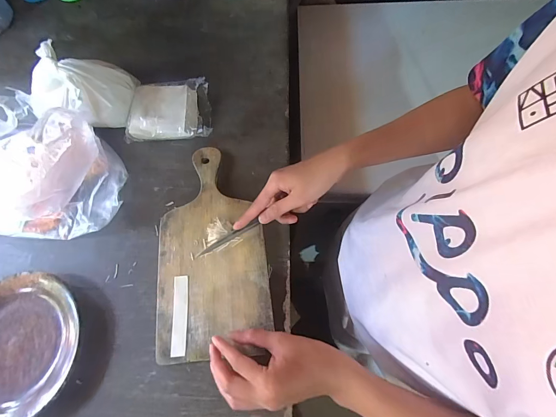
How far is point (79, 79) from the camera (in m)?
0.499
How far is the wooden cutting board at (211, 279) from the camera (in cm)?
46.9
